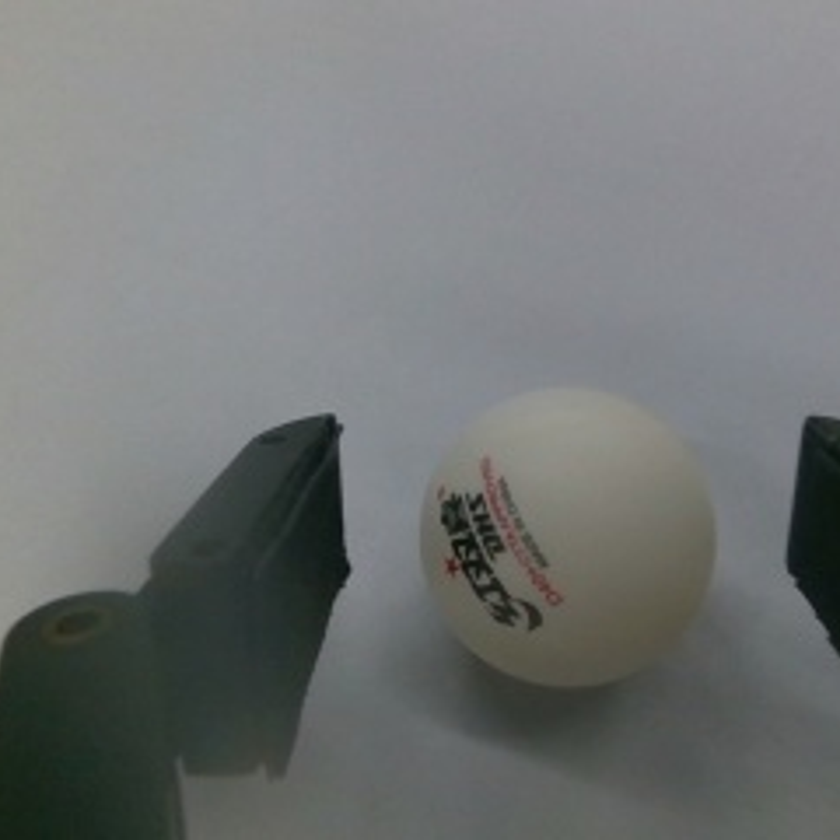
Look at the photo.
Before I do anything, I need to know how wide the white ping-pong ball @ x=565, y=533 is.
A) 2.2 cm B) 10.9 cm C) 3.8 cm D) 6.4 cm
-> C
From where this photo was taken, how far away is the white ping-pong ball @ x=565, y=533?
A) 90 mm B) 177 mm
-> A
